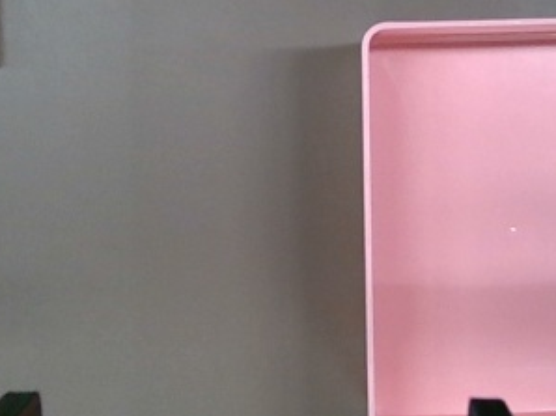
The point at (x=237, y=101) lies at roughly 547 mm from the camera.
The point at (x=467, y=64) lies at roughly 535 mm from the camera.
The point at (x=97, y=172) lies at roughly 562 mm from the camera.
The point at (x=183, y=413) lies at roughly 599 mm from the camera.
